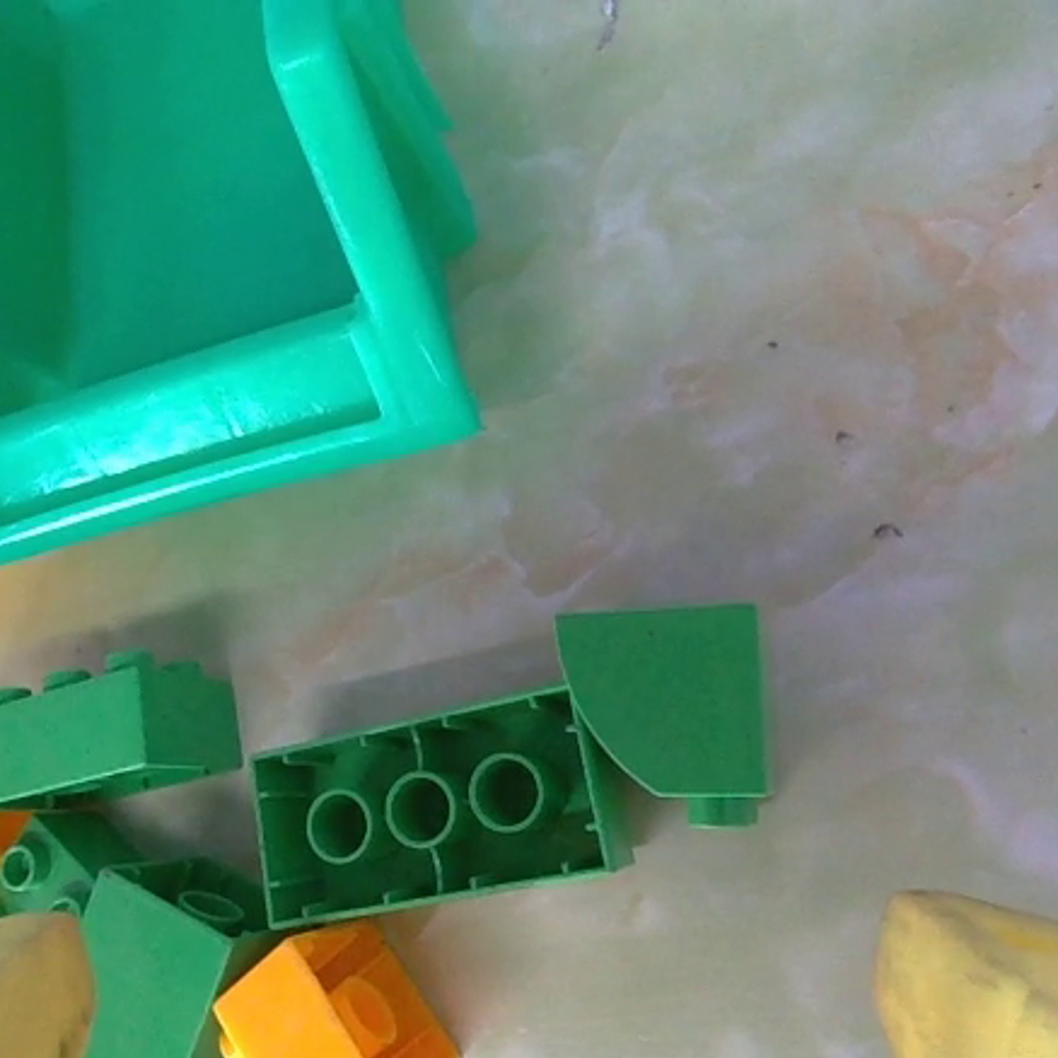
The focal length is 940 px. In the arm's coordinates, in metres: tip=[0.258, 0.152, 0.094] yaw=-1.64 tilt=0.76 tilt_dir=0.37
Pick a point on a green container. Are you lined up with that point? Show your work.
Green container: at (95, 266)
Spot straight below the gripper: (653, 885)
Gap right in the picture: about -0.132 m
Gap up in the picture: about 0.151 m
Picture right, in the arm's axes = (cos(yaw), sin(yaw)) = (cos(-1.64), sin(-1.64)) = (-0.069, -0.998)
Picture up, in the arm's axes = (-sin(yaw), cos(yaw)) = (0.998, -0.069)
Move = gap right * picture right + gap up * picture up = -0.132 * (-0.069, -0.998) + 0.151 * (0.998, -0.069) = (0.160, 0.121) m
New position = tip + move = (0.258, 0.152) + (0.160, 0.121) = (0.418, 0.273) m
Distance to move = sqrt(0.160^2 + 0.121^2) = 0.201 m
Lined up (within 0.02 m)? 0.201 >= 0.02, so no
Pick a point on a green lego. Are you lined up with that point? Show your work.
Green lego: at (486, 798)
Spot straight below the gripper: (653, 885)
Gap right in the picture: about -0.023 m
Gap up in the picture: about 0.015 m
Picture right, in the arm's axes = (cos(yaw), sin(yaw)) = (cos(-1.64), sin(-1.64)) = (-0.069, -0.998)
Picture up, in the arm's axes = (-sin(yaw), cos(yaw)) = (0.998, -0.069)
Move = gap right * picture right + gap up * picture up = -0.023 * (-0.069, -0.998) + 0.015 * (0.998, -0.069) = (0.017, 0.022) m
New position = tip + move = (0.258, 0.152) + (0.017, 0.022) = (0.275, 0.174) m
Distance to move = sqrt(0.017^2 + 0.022^2) = 0.028 m
Lined up (within 0.02 m)? 0.028 >= 0.02, so no
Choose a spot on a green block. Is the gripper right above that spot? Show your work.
Green block: at (143, 725)
Spot straight below the gripper: (653, 885)
Gap right in the picture: about -0.086 m
Gap up in the picture: about 0.030 m
Picture right, in the arm's axes = (cos(yaw), sin(yaw)) = (cos(-1.64), sin(-1.64)) = (-0.069, -0.998)
Picture up, in the arm's axes = (-sin(yaw), cos(yaw)) = (0.998, -0.069)
Move = gap right * picture right + gap up * picture up = -0.086 * (-0.069, -0.998) + 0.030 * (0.998, -0.069) = (0.036, 0.084) m
New position = tip + move = (0.258, 0.152) + (0.036, 0.084) = (0.294, 0.236) m
Distance to move = sqrt(0.036^2 + 0.084^2) = 0.091 m
Lined up (within 0.02 m)? 0.091 >= 0.02, so no
